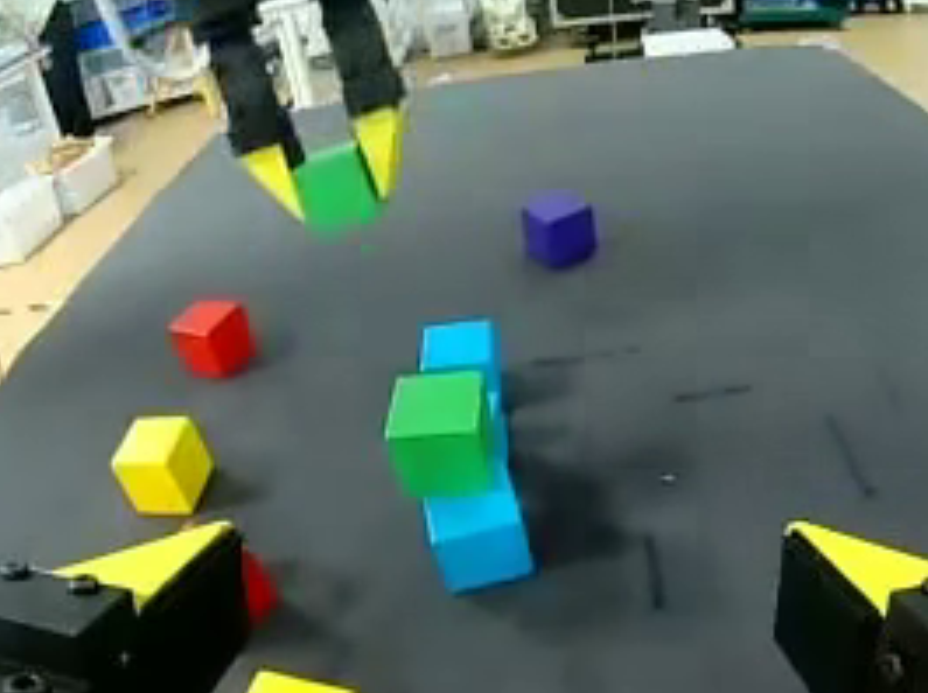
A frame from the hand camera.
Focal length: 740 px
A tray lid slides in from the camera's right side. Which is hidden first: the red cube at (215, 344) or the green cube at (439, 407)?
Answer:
The green cube
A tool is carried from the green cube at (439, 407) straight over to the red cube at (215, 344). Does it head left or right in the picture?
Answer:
Left
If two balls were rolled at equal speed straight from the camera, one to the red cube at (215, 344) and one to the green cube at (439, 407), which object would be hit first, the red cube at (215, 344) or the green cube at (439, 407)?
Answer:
The green cube
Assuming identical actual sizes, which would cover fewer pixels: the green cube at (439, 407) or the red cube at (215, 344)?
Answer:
The red cube
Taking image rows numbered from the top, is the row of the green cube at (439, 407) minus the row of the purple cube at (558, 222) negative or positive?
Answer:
Positive
